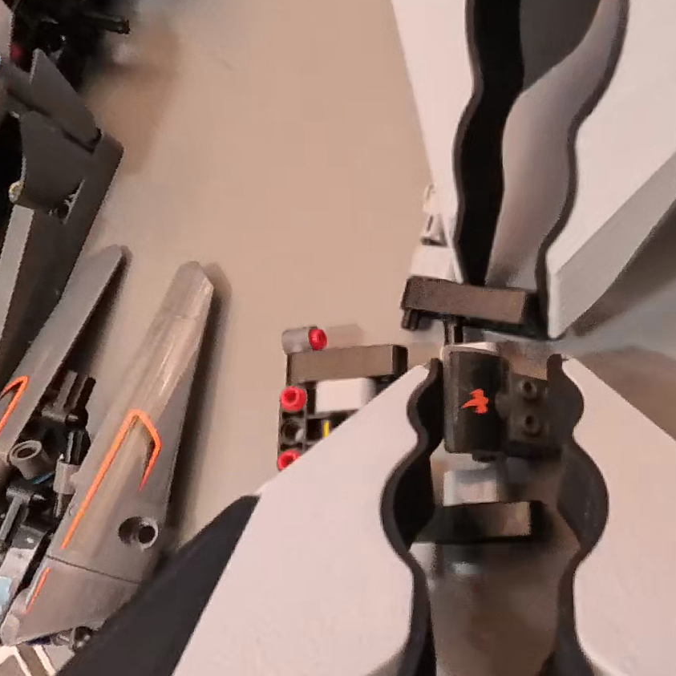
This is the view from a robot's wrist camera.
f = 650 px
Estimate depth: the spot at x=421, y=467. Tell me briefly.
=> 10.1 centimetres, roughly.
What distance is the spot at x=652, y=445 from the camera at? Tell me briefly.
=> Looks like 9.3 centimetres.
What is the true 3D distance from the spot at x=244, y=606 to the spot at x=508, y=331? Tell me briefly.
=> About 10.4 centimetres, straight-line.
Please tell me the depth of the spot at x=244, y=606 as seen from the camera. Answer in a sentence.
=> The camera is 7.7 centimetres from the spot at x=244, y=606.
